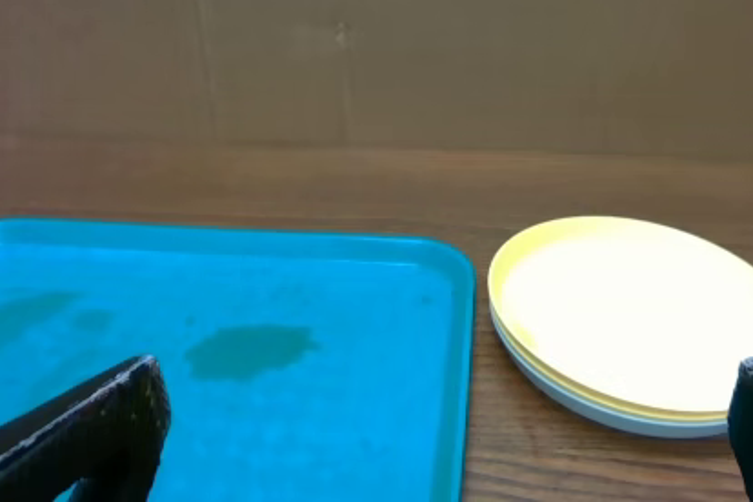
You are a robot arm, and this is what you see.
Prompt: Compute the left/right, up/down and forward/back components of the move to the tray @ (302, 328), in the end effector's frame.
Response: left by 92 mm, down by 175 mm, forward by 227 mm

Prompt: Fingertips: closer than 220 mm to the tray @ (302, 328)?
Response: nope

